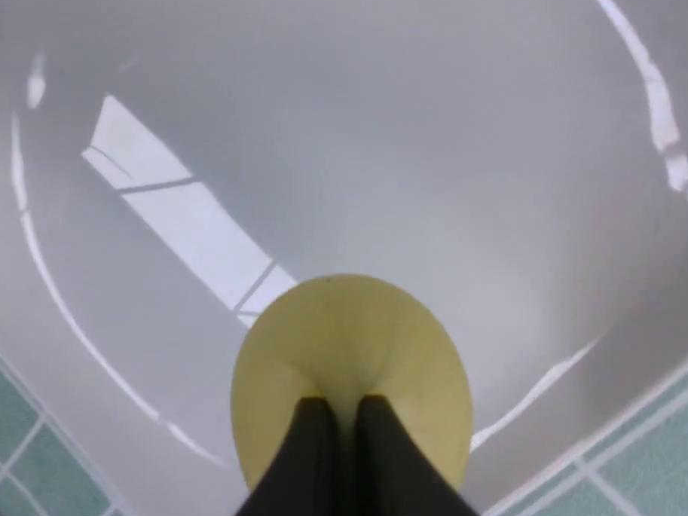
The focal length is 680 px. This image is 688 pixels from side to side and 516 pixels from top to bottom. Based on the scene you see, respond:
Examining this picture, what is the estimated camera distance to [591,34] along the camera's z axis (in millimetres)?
173

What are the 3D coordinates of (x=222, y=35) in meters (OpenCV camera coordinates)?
(-0.039, -0.071, 0.219)

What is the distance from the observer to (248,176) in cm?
22.5

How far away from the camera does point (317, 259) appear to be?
22.0 cm

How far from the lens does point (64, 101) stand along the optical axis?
9.89 inches

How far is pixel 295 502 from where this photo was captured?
0.081m

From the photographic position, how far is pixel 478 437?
20.6 centimetres

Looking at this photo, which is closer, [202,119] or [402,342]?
[402,342]

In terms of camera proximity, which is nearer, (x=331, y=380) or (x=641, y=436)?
(x=331, y=380)

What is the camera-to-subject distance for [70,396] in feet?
0.917

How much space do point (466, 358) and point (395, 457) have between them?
11.6cm

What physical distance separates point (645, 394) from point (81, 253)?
0.664ft

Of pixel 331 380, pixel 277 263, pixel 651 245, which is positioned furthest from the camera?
pixel 277 263

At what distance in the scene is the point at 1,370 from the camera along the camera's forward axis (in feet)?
0.995

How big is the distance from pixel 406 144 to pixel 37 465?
22.7 centimetres

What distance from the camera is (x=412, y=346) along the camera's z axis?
0.417ft

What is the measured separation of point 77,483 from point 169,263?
0.121 metres

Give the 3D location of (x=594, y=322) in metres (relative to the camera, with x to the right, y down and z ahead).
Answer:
(0.066, 0.017, 0.184)

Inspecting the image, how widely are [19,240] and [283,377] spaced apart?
0.651 feet

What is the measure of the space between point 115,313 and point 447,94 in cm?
15.2

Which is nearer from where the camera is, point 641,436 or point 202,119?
point 641,436

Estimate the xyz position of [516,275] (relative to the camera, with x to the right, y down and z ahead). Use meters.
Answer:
(0.048, 0.005, 0.193)

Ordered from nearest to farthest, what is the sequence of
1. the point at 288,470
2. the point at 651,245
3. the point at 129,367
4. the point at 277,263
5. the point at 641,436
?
the point at 288,470 → the point at 651,245 → the point at 641,436 → the point at 277,263 → the point at 129,367
